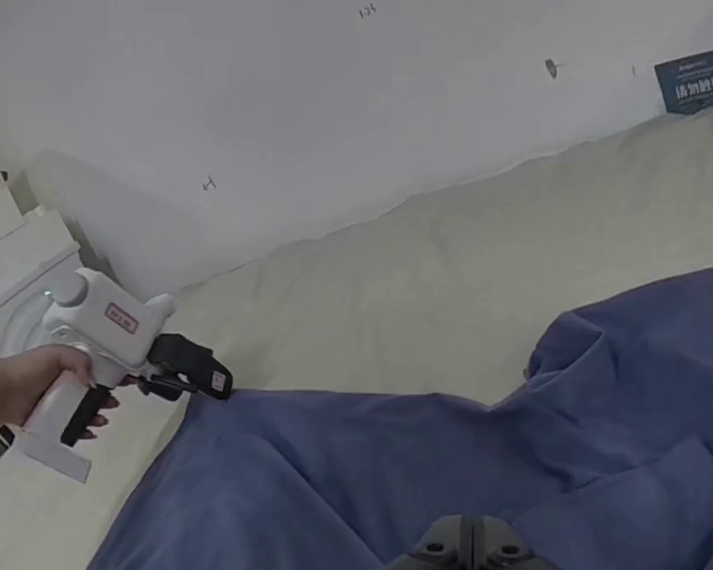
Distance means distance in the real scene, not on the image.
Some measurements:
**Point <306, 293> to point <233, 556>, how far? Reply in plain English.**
Close to 515 millimetres.

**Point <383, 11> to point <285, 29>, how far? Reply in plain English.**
Close to 253 millimetres.

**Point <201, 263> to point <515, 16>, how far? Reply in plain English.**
Close to 1153 millimetres.

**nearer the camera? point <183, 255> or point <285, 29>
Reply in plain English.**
That's point <285, 29>.

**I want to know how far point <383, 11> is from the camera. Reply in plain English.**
Estimated at 991 millimetres.

